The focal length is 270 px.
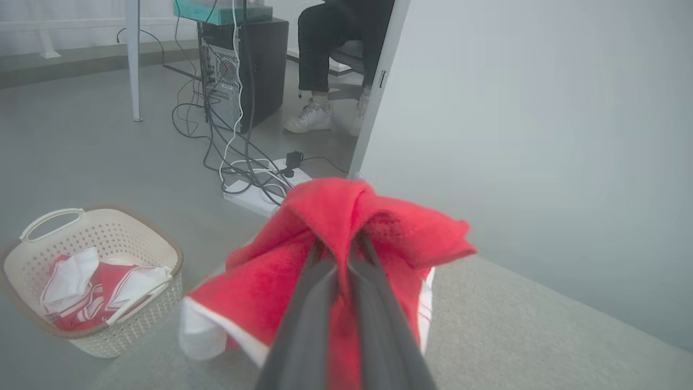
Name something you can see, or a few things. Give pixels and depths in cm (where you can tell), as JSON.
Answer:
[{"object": "computer tower", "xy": [255, 65], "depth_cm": 119.0}, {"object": "garment", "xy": [270, 276]}]

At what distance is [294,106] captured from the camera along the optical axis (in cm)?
175.7

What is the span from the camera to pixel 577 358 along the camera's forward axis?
0.860ft

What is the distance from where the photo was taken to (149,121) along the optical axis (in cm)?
127.1

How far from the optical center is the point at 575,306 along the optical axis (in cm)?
32.9

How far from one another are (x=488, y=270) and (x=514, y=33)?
0.416 metres

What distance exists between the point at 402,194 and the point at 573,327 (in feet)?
1.522

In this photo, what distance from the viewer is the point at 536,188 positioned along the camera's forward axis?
22.03 inches

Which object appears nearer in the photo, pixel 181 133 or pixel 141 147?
pixel 141 147

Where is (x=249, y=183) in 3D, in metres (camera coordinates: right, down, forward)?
(-0.363, -0.099, 1.006)

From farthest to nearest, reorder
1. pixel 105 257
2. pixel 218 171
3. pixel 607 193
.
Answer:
pixel 218 171, pixel 105 257, pixel 607 193

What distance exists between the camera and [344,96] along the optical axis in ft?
5.467

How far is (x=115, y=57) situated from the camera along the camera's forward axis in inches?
65.66

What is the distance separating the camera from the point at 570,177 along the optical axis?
52.0 cm

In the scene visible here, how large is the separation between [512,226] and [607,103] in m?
0.299

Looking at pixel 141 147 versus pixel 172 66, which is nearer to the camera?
pixel 141 147

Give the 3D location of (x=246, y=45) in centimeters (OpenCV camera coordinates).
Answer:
(-39.6, -65.4, 103.9)

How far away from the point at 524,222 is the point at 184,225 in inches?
36.92
